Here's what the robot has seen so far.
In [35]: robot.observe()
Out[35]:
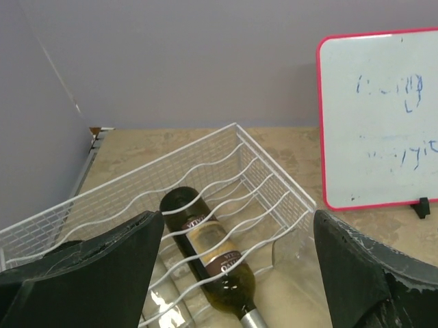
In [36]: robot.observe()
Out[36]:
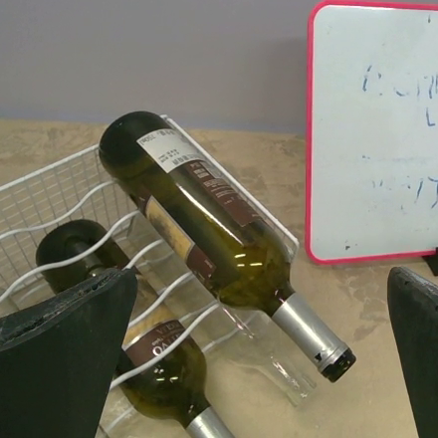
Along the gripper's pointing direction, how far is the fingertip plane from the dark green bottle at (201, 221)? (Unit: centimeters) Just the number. 14.0
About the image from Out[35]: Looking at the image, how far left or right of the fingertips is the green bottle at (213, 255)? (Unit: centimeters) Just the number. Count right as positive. -4.7
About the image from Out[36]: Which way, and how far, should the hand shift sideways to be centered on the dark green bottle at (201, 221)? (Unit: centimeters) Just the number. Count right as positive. -5.6
